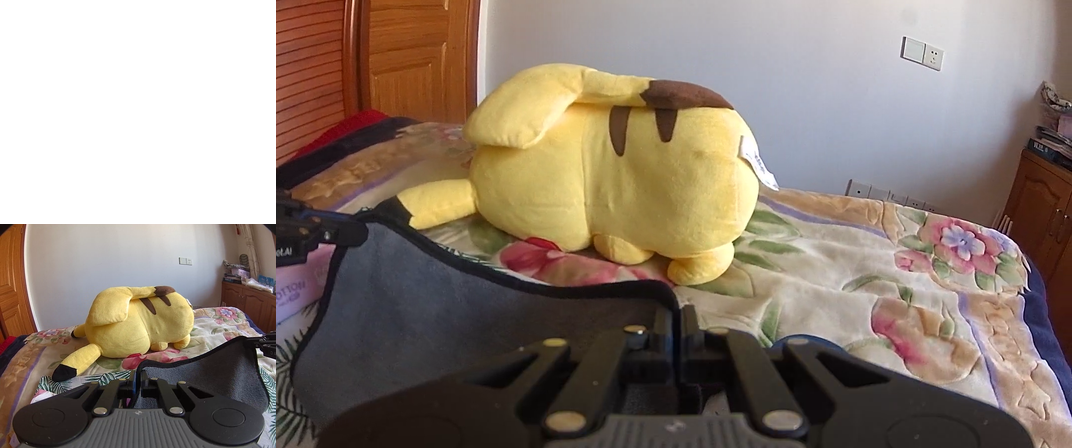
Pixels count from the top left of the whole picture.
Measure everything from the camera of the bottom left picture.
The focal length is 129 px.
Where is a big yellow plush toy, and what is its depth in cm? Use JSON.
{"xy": [138, 326], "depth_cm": 38.3}
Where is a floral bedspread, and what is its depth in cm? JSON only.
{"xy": [215, 327], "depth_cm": 56.8}
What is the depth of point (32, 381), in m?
0.285
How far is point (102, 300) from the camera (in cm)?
33.7
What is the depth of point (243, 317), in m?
0.638
